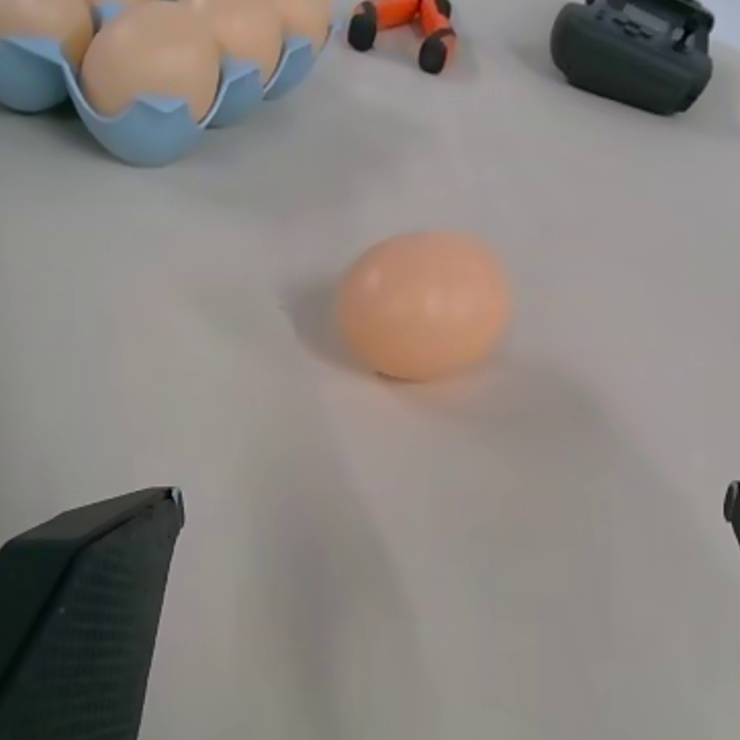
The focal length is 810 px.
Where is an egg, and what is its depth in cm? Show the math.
Pixel: (154, 50)
Edge pixels: (87, 56), (220, 62)
Span in pixels = sqrt((220 - 87)**2 + (62 - 56)**2) = 133 px
Actual span ~ 4.5 cm
Depth = focal length * actual span / span in pixels = 810 * 4.5 / 133 = 27.4 cm
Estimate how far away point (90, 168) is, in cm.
30.2
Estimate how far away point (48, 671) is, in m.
0.065
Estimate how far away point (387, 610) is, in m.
0.183
